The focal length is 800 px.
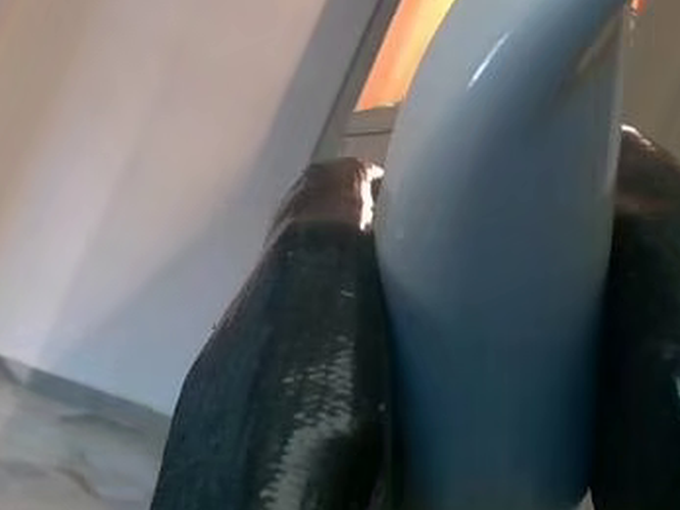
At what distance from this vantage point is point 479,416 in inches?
2.81

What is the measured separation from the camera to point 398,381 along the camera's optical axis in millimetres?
72

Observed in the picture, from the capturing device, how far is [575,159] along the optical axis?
0.200 feet

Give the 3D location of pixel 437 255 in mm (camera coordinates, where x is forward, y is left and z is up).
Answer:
(66, -8, 0)

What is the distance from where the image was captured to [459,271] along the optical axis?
0.217 ft

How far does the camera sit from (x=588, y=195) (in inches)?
2.50

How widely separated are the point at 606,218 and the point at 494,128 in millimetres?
14

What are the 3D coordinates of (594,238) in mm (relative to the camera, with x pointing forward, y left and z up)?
(67, -21, 2)

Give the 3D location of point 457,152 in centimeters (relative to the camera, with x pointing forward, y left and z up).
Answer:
(6.2, -0.9, 0.8)

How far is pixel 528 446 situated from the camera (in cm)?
7.2

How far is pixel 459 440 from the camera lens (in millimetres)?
73

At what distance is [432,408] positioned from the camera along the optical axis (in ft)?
0.236

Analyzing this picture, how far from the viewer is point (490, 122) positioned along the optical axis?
0.199 feet
